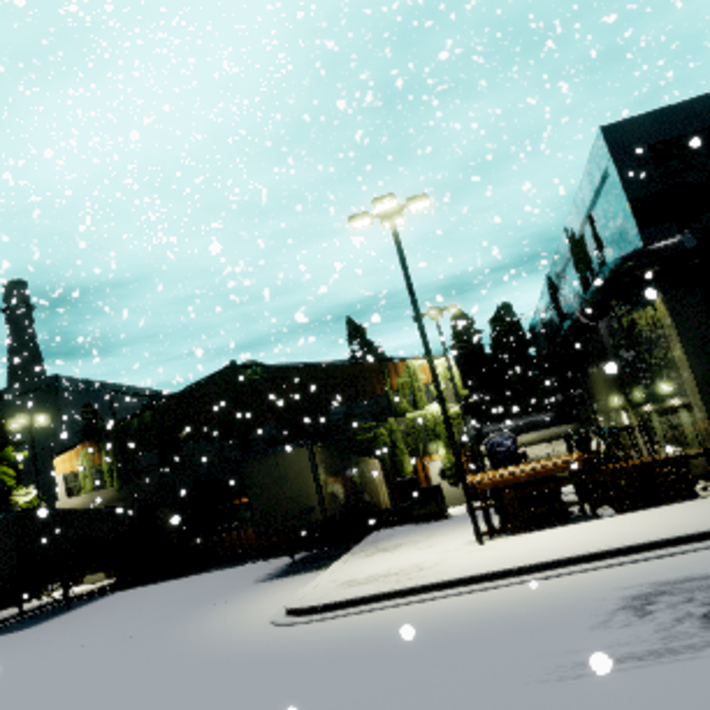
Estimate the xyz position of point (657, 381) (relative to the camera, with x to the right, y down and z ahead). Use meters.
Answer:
(10.20, 0.81, 27.03)

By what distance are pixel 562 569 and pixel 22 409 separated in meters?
56.3

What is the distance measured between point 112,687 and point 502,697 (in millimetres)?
8316

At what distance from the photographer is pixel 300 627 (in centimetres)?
1620

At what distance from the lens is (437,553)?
2115 cm

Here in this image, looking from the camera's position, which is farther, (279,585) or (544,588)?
(279,585)

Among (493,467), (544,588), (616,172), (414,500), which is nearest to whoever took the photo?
(544,588)

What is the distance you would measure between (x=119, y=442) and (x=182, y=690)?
32.3 m

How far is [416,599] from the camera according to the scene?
16.2m

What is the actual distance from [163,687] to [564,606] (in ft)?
23.2

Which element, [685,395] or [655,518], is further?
[685,395]

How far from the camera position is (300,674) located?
1232cm

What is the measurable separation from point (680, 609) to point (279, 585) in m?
14.5

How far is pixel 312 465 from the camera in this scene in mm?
25839

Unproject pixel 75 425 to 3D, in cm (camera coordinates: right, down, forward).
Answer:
(-2487, 616, 6353)

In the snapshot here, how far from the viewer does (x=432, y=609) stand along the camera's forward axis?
1523cm

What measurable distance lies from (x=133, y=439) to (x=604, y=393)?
25968 mm

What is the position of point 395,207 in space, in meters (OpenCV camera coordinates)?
(1.08, -4.46, 22.22)

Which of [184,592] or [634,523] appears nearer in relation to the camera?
[634,523]

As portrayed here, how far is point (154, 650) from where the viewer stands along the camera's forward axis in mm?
17101

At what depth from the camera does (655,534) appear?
655 inches

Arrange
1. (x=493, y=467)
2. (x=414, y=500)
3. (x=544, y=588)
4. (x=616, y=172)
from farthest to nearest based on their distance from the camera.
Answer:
(x=493, y=467)
(x=414, y=500)
(x=616, y=172)
(x=544, y=588)

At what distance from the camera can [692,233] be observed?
70.2 feet
